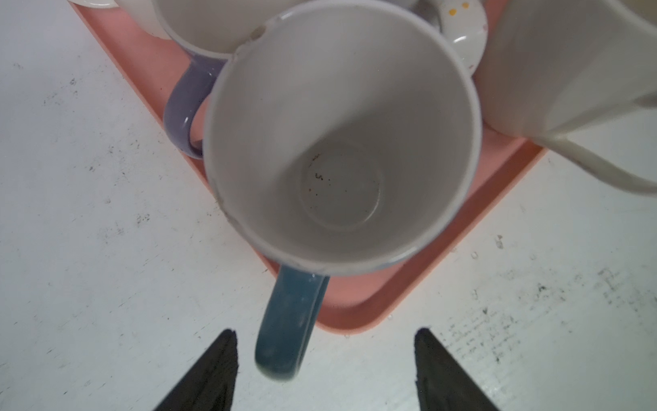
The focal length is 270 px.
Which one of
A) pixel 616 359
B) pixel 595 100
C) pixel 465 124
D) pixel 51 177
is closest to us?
pixel 465 124

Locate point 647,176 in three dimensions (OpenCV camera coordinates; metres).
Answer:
(0.202, -0.018, 0.173)

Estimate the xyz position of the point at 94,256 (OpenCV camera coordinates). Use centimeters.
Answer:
(-16.3, 3.3, 19.0)

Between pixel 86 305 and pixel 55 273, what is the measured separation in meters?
0.03

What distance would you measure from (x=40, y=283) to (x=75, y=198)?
5.7 cm

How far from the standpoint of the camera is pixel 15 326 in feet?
0.61

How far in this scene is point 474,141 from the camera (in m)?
0.08

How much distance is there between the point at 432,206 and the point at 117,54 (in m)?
0.26

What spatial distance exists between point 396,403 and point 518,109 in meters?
0.17

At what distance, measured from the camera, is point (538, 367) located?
0.539 feet

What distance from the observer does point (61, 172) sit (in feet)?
0.66

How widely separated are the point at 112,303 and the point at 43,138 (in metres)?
0.13

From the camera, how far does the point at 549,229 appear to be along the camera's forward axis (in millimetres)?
173

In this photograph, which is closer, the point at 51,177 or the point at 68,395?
the point at 68,395

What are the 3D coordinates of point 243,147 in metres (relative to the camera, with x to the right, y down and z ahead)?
(-0.030, -0.020, 0.096)

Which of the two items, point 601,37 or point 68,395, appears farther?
point 68,395

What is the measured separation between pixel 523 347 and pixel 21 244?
0.34m

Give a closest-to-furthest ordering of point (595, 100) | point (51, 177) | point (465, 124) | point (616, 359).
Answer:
1. point (465, 124)
2. point (595, 100)
3. point (616, 359)
4. point (51, 177)

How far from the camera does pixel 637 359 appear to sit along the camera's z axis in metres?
0.16

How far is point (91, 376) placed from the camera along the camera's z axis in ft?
0.59

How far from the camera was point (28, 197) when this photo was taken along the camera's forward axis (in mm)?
199

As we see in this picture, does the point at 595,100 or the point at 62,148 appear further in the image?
the point at 62,148

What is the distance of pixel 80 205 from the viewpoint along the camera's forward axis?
7.69 inches
